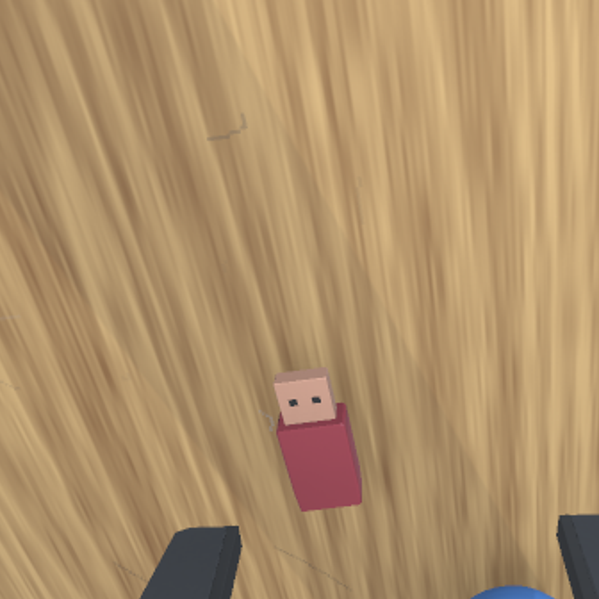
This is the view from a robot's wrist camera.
<question>I need to center on the plug at (316, 441). Shift left or right?</question>
<answer>Left for the plug at (316, 441).</answer>
<question>to get to the spot at (582, 277), which way does the gripper go and how far on each axis</question>
<answer>Should be 4.1 cm to the right, 0.6 cm up and 6.5 cm forward.</answer>
<question>Should the end effector go left or right so it's aligned with the spot at (77, 268)?</question>
<answer>Left for the spot at (77, 268).</answer>
<question>Compute the distance along the gripper's forward axis from the finger tips to the plug at (316, 441).</question>
<answer>5.7 cm forward.</answer>
<question>How much further along its pointing direction must the tool tip go to reach the level of the spot at (77, 268)?</question>
<answer>Still 6.5 cm.</answer>
